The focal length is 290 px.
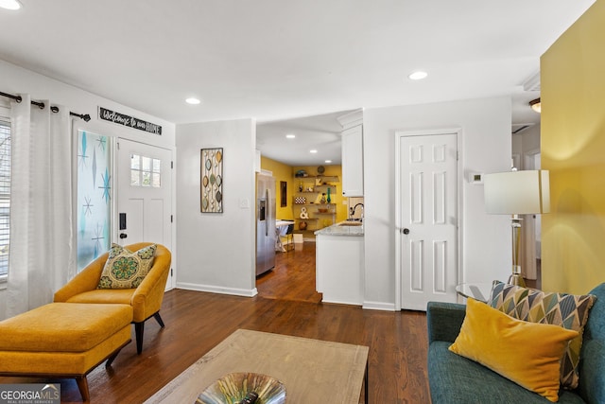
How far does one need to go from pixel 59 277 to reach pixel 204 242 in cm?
174

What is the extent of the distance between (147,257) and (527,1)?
3431 mm

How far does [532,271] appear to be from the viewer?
461 cm

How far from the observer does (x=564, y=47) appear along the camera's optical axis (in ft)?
6.48

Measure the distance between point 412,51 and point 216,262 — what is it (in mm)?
3462

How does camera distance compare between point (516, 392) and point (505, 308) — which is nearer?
point (516, 392)

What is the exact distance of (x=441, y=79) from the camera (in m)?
2.73

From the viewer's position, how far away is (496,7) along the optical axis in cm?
175

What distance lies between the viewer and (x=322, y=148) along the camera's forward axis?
20.4ft

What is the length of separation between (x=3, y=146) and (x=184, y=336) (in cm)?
222

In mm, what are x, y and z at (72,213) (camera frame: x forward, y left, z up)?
(2881, 2256, -111)

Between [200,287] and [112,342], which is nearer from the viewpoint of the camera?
[112,342]

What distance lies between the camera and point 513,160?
487 centimetres

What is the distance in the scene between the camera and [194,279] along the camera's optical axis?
14.1 ft

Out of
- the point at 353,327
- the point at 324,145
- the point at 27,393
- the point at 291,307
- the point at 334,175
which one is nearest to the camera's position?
the point at 27,393

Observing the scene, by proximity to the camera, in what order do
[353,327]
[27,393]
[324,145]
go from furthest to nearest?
[324,145], [353,327], [27,393]

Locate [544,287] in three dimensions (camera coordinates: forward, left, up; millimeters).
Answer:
(2268, -1863, -656)

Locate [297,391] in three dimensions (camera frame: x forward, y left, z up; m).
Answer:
(1.26, 0.02, -0.81)

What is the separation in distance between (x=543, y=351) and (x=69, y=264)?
3.59m

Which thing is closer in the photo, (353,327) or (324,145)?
(353,327)

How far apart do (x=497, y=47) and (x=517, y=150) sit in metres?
3.41

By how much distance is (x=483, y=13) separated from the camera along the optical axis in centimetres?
181

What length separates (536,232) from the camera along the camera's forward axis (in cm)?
504
